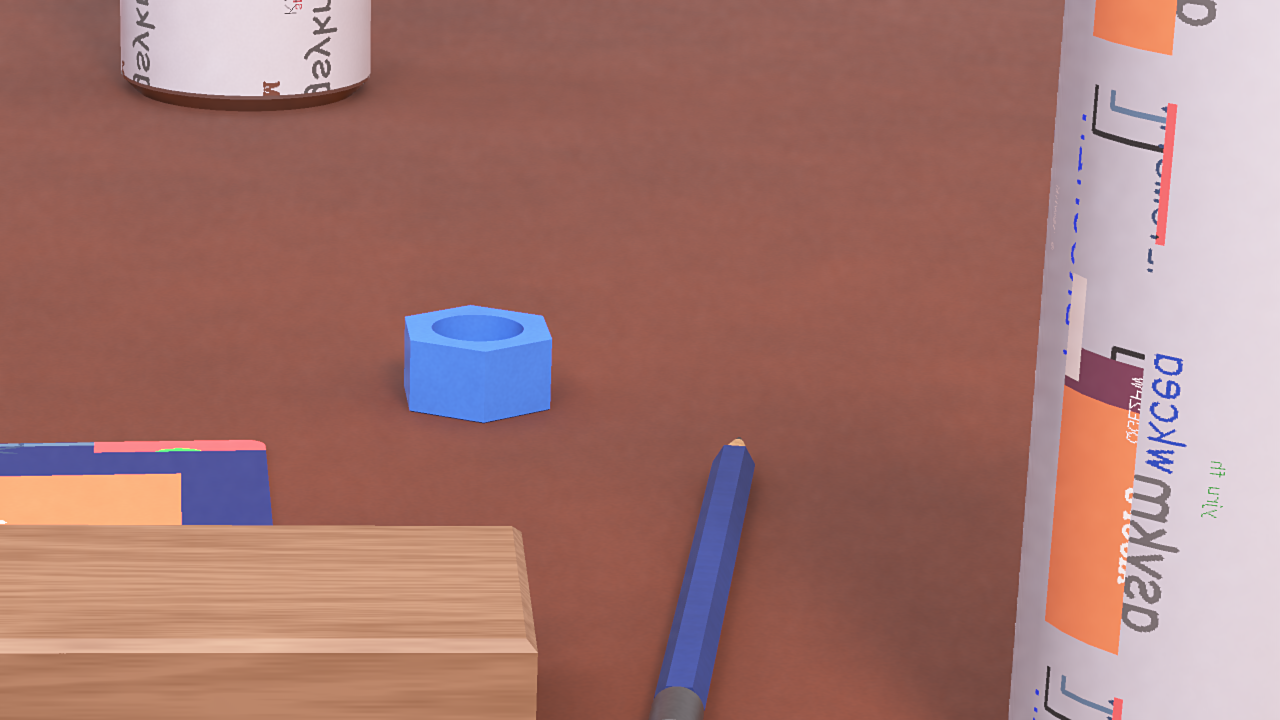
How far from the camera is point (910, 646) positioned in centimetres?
44.0

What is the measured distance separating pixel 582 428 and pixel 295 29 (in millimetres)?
261

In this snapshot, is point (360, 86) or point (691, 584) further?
point (360, 86)

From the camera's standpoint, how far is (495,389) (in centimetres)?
53.2

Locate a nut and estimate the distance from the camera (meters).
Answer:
(477, 364), 0.529 meters

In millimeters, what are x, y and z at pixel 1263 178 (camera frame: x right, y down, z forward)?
(72, -21, 342)

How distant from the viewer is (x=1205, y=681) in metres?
0.361

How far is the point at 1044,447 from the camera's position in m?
0.373

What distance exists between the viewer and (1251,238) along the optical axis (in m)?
0.344

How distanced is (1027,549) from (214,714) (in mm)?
106

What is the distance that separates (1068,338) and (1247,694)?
4.8 centimetres

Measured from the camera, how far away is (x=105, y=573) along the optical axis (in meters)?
0.397

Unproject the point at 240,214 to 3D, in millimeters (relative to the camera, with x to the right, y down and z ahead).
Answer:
(-90, -33, 667)

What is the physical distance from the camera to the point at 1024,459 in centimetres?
52.4

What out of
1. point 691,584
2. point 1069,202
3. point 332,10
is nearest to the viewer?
point 1069,202

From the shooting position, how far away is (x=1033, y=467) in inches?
14.87

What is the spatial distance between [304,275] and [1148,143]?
303mm
